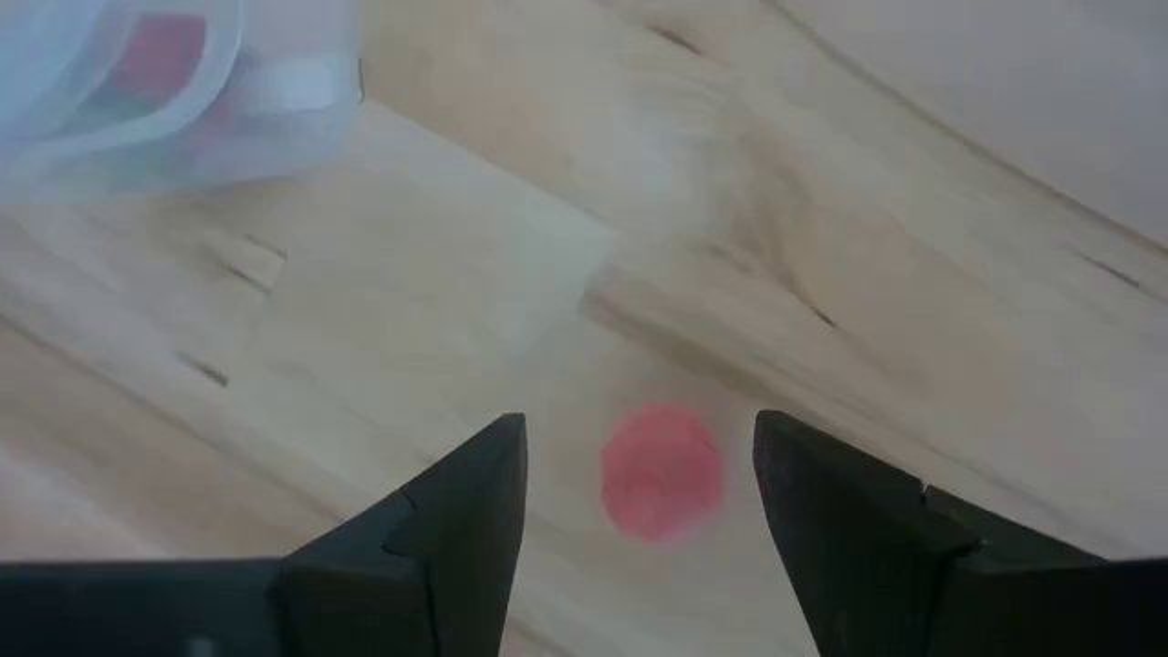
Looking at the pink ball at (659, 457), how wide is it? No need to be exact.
0.03 m

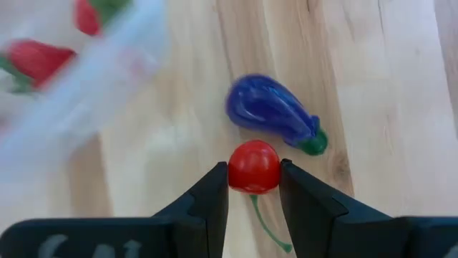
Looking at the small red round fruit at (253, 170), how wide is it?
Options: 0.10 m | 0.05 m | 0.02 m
0.02 m

